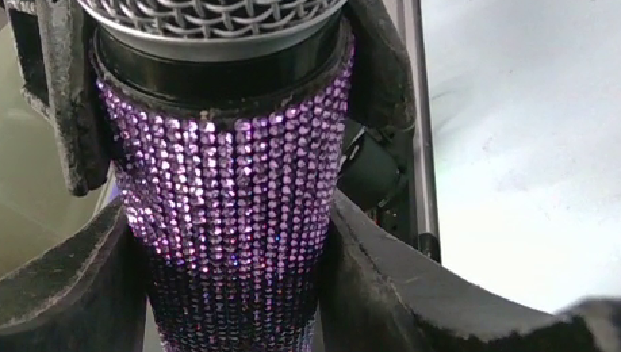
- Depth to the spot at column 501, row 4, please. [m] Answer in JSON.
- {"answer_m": 0.570}
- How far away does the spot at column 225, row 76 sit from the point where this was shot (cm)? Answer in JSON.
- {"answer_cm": 7.8}
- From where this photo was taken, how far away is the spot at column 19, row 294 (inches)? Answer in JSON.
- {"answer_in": 2.8}
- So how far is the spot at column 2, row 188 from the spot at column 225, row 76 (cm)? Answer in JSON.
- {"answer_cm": 174.5}
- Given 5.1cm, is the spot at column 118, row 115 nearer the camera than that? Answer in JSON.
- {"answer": false}
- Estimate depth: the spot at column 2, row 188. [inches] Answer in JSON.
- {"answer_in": 62.4}
